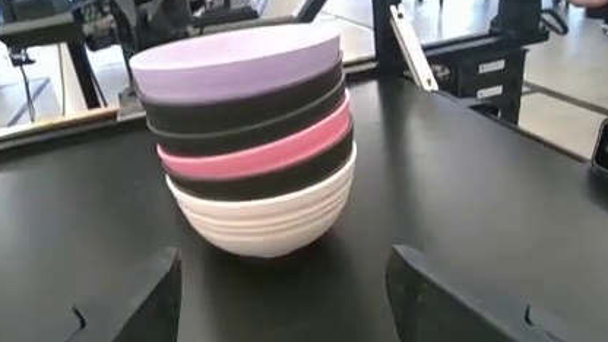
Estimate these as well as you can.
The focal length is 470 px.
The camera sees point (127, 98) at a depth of 80.2 centimetres.
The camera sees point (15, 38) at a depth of 111.9 centimetres.
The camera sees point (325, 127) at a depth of 31.5 centimetres.
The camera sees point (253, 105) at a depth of 28.4 centimetres.
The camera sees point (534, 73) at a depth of 340.9 centimetres.
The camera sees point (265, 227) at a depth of 32.4 centimetres.
